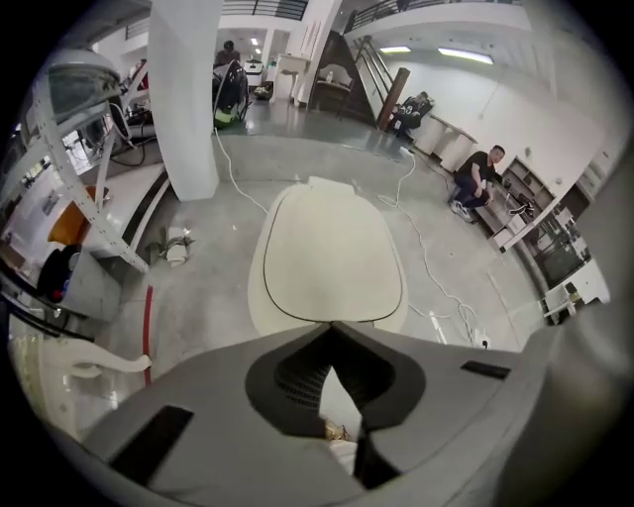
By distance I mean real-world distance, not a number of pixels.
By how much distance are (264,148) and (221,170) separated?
292 millimetres

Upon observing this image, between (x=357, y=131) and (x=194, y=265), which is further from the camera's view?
(x=357, y=131)

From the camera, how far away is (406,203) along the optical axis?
1194 millimetres

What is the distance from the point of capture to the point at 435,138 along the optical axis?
2008mm

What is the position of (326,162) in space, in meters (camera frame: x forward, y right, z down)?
(0.877, -0.003, -0.557)

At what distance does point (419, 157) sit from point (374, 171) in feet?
3.267

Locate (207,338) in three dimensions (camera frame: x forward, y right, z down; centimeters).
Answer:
(35.6, -37.4, 27.7)

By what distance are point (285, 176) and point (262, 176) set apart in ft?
0.488

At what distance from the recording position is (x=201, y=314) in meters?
0.387

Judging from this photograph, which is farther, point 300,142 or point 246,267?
point 300,142

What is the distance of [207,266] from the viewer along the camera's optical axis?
478 millimetres

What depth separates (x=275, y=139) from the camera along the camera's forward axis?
67.0cm

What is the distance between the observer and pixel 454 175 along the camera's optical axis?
192.8 centimetres

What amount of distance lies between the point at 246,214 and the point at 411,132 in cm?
378.8

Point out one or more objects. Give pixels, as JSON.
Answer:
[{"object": "person", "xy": [480, 178]}]

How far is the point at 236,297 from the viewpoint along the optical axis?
45.4 centimetres

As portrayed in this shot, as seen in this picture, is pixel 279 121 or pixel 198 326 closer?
pixel 198 326

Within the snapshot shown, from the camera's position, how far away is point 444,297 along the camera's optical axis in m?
0.706
